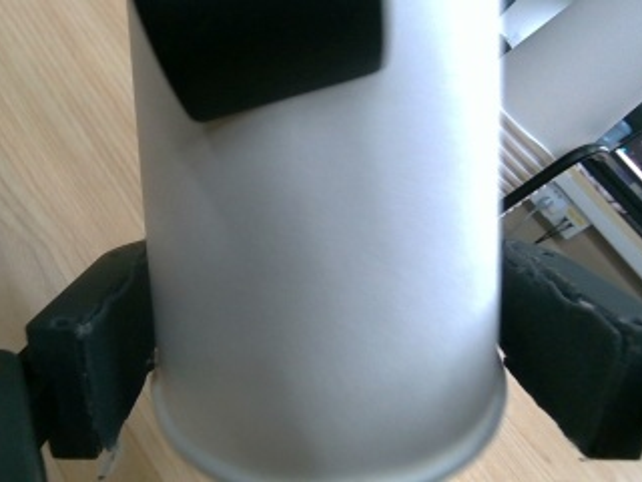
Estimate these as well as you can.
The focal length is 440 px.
[request] depth from camera for the spot at (522, 95)
Write numbers in words.
[reply] nine inches
[request] Which is closer to the camera if you compare the spot at (596, 81) and the spot at (285, 436)?
[reply] the spot at (285, 436)
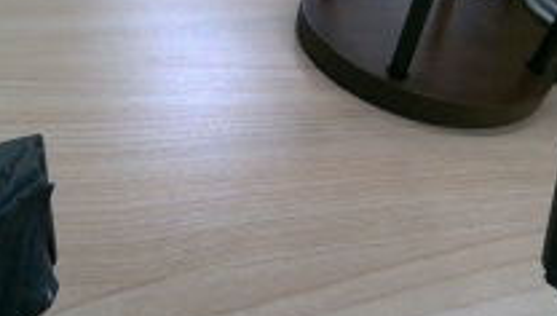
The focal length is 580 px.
[request] depth from camera for the spot at (97, 178)
Write numbers in words.
[reply] six inches
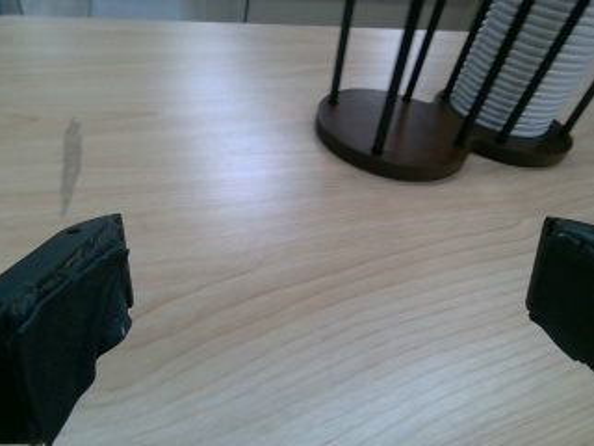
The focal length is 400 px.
[request] depth from camera for the holder at pixel (396, 140)
Write numbers in words.
[reply] ten inches
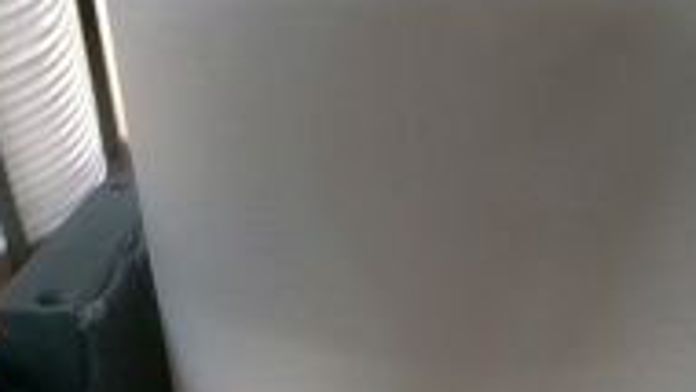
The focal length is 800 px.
[request] depth from camera for the cup at pixel (481, 155)
Write numbers in words.
[reply] two inches
